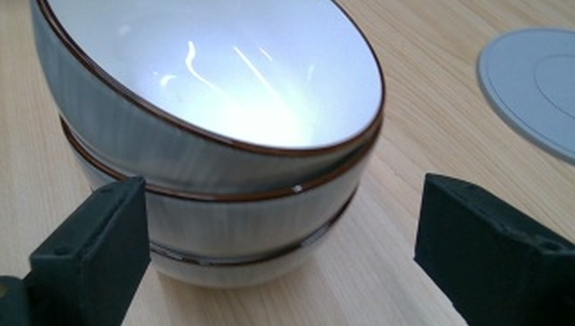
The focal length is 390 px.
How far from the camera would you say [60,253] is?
6.1 centimetres

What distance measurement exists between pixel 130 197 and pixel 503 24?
384mm

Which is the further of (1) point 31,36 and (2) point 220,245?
(1) point 31,36

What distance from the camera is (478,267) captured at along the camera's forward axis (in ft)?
0.268

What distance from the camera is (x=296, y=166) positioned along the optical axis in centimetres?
10.8

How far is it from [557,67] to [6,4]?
0.448 m

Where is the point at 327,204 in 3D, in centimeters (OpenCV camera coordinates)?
(1.3, 1.4, 12.9)

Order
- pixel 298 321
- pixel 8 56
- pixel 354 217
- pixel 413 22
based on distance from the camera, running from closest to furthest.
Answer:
1. pixel 298 321
2. pixel 354 217
3. pixel 8 56
4. pixel 413 22

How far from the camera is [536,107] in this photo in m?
0.292

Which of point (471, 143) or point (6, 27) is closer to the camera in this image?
point (471, 143)

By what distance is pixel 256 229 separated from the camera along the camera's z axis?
0.386 ft

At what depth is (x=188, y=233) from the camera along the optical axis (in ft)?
0.381

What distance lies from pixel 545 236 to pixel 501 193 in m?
0.194

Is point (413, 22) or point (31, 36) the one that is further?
point (413, 22)

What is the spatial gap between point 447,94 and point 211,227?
239 mm

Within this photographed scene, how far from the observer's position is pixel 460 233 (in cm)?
8.7

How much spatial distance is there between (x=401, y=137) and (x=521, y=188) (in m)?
0.076

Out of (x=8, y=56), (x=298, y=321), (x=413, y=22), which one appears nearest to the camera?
(x=298, y=321)

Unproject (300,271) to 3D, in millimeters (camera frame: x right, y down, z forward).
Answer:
(6, 55, 201)

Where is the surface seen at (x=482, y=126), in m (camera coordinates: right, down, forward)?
(0.132, -0.024, 0.281)

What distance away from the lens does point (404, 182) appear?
243 millimetres

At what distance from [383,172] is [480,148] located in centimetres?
7.2

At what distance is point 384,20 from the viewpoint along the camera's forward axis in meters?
0.350
